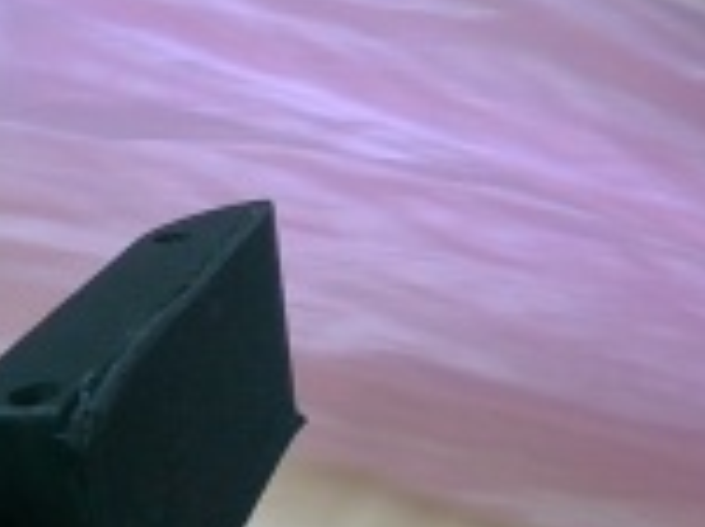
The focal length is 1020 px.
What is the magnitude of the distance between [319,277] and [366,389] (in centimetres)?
2.6

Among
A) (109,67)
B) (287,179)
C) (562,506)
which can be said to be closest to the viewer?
(562,506)

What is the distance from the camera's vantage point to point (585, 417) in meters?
0.17

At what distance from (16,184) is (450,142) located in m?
0.09

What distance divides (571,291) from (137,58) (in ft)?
0.38

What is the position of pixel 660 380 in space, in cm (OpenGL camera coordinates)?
(5.4, -2.1, -17.4)

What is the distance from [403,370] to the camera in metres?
0.18

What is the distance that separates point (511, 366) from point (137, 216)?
83 mm

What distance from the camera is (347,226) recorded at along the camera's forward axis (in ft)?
0.68

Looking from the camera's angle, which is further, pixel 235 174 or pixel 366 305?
pixel 235 174

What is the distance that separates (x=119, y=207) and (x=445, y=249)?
0.07m

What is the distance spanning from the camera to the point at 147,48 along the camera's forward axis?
0.24 metres

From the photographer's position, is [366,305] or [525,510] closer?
[525,510]

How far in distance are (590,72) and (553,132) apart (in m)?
0.02

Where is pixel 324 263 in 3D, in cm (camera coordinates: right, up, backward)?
(-0.4, 0.0, -20.2)

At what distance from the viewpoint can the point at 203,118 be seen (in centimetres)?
22.9

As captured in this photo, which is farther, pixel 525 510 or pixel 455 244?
pixel 455 244

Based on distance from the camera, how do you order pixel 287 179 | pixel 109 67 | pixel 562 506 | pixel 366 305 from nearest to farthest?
pixel 562 506 < pixel 366 305 < pixel 287 179 < pixel 109 67

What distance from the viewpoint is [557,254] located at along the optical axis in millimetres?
192

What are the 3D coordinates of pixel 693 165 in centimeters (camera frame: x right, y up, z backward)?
(7.0, 2.0, -20.0)

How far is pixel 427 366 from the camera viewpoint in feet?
0.61

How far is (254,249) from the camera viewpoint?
0.311 feet

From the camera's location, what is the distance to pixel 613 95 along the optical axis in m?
0.21
